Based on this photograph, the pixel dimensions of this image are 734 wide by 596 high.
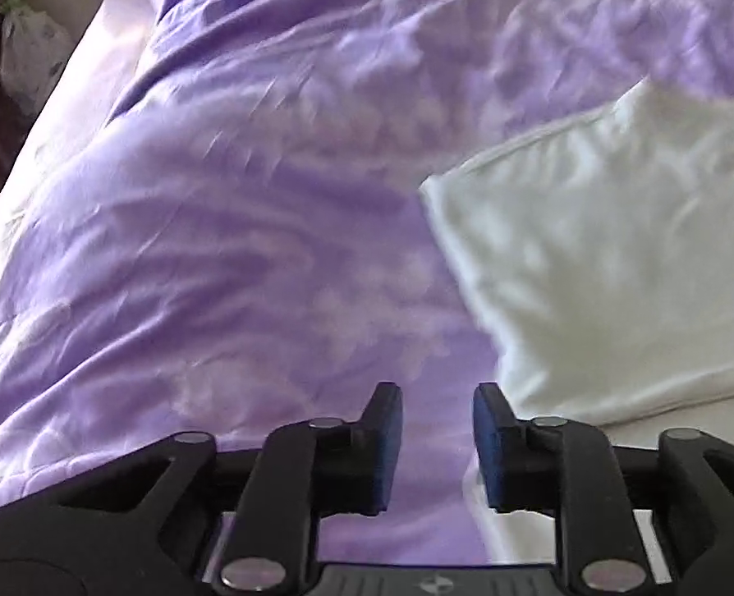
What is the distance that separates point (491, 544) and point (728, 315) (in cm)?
21.8

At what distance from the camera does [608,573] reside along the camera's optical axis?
2.38 inches

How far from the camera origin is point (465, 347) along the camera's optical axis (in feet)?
1.167

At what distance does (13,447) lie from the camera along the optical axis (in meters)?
0.324

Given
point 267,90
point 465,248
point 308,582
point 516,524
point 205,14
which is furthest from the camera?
point 205,14

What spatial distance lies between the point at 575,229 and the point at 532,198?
4.0 cm

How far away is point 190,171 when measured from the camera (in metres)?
0.424

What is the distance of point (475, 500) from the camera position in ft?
0.944

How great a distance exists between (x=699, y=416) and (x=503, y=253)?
0.164m

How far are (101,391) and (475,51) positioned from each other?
42.5cm

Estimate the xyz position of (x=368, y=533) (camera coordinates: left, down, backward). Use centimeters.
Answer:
(0.1, 11.5, -28.4)

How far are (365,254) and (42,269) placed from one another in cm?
23.2

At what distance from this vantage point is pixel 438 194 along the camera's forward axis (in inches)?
16.78

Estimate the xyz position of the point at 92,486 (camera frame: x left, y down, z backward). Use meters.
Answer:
(0.041, 0.028, -0.082)

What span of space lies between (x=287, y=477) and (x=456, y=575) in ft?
0.106

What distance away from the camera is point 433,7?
549 mm

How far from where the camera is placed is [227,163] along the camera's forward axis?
16.95 inches

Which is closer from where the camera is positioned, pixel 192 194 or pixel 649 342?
pixel 649 342

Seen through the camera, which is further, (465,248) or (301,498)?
(465,248)

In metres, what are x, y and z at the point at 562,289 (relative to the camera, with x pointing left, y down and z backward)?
(-0.123, -0.005, -0.372)

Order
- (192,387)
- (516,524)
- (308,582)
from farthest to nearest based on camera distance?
(192,387) → (516,524) → (308,582)

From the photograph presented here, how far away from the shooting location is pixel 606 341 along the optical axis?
1.134 feet

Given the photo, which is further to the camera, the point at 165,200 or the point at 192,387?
the point at 165,200
